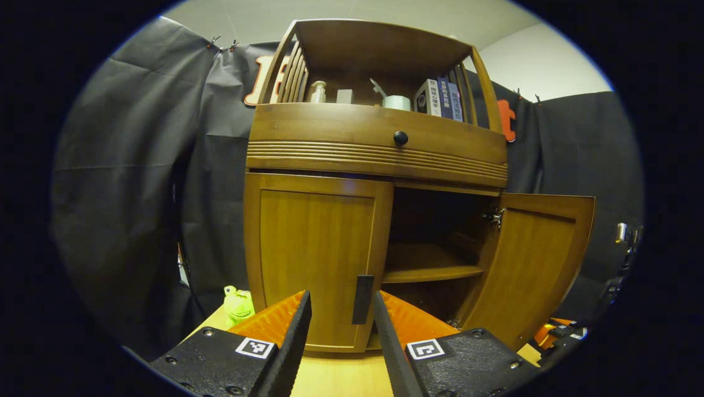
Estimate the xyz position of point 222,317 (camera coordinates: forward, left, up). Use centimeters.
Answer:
(48.9, 46.6, -48.7)

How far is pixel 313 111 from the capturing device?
336 mm

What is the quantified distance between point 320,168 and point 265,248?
0.19m

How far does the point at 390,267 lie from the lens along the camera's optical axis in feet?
1.35

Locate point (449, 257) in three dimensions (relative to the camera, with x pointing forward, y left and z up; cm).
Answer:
(47.3, -26.2, -17.6)

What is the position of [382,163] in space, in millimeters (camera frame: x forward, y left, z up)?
(346, -54, 69)

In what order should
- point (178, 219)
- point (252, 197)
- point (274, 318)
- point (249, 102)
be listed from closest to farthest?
point (274, 318) → point (252, 197) → point (178, 219) → point (249, 102)

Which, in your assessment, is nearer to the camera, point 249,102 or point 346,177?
point 346,177

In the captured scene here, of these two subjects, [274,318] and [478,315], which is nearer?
[274,318]

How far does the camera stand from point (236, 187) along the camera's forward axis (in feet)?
2.16

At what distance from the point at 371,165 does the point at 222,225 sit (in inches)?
24.79

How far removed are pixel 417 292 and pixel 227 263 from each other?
75.6cm

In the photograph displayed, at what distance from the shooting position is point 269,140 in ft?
1.08

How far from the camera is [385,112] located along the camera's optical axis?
346 mm

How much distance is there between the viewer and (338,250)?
350mm

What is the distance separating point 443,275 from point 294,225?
1.043 ft

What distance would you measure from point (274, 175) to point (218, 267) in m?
0.61

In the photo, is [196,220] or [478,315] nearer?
[478,315]

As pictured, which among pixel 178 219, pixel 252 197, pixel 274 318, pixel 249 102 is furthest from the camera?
pixel 249 102

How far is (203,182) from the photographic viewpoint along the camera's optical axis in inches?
23.31

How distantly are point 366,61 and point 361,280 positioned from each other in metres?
0.80

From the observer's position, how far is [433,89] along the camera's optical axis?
49.8 centimetres

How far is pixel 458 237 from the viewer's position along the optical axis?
0.53 metres
